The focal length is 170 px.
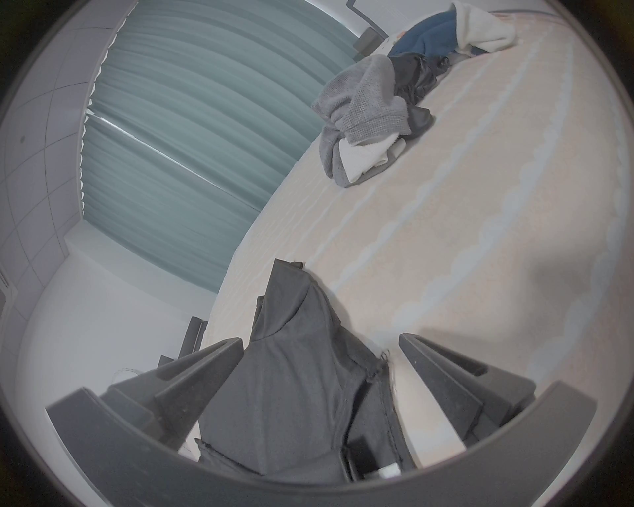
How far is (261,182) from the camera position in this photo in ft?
4.486

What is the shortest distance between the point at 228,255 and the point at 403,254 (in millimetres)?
2083

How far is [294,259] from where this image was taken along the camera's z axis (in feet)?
1.036

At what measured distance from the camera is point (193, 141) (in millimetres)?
1020

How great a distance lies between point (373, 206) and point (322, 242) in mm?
95

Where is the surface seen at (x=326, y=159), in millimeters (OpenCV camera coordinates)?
(20, -188, 315)

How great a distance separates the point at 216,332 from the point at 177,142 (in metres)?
1.475

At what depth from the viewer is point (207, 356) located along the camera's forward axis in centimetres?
6.3

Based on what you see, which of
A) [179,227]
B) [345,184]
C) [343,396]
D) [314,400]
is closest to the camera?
[343,396]

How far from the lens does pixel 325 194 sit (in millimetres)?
338

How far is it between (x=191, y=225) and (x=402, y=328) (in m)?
2.057

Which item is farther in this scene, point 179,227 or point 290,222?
point 179,227

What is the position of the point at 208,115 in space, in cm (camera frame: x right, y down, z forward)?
(-79.5, -101.3, 90.3)

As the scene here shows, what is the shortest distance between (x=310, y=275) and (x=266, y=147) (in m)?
1.316

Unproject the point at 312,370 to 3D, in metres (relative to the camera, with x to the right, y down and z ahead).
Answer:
(-0.004, 0.117, 0.151)

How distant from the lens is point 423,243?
127 millimetres

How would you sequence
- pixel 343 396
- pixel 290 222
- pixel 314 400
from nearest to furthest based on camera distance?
pixel 343 396, pixel 314 400, pixel 290 222

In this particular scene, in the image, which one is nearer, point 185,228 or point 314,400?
point 314,400

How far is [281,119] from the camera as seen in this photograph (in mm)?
1028

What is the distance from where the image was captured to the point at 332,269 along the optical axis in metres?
0.209

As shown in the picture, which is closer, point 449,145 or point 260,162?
point 449,145

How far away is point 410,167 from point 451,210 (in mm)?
89

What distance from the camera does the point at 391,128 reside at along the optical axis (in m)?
0.165
